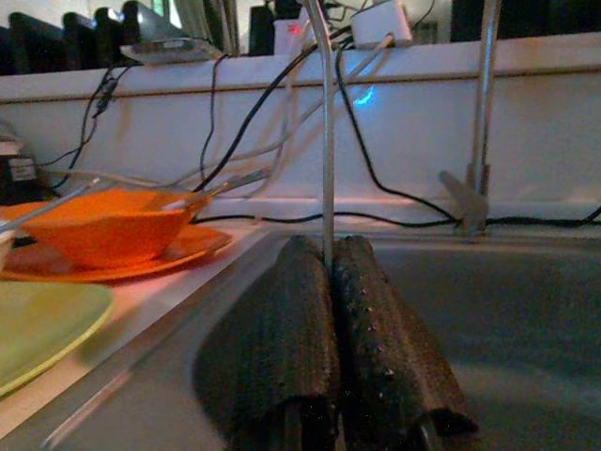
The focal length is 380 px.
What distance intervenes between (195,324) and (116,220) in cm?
12.0

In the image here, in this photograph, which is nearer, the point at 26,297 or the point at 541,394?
the point at 26,297

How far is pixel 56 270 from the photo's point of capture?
0.347 metres

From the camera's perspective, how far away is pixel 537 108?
468mm

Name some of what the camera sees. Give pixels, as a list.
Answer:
- spoon (327, 131)

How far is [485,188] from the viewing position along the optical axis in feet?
1.489

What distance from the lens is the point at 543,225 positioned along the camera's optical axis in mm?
483

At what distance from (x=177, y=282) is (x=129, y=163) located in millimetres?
332

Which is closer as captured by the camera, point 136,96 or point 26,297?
point 26,297

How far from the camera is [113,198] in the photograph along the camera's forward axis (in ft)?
1.488

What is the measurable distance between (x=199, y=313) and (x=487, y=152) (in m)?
0.420

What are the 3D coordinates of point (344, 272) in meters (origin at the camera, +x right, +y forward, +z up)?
(0.009, 0.078, -0.011)

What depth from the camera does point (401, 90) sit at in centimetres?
48.1

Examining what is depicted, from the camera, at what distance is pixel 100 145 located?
59.6 centimetres

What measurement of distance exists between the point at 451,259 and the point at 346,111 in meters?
0.230

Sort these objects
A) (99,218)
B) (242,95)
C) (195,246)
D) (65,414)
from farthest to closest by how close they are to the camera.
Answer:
(242,95), (195,246), (99,218), (65,414)

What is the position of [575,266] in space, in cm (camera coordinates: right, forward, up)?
(30.3, 40.9, -4.9)

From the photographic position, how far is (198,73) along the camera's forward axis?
1.736ft
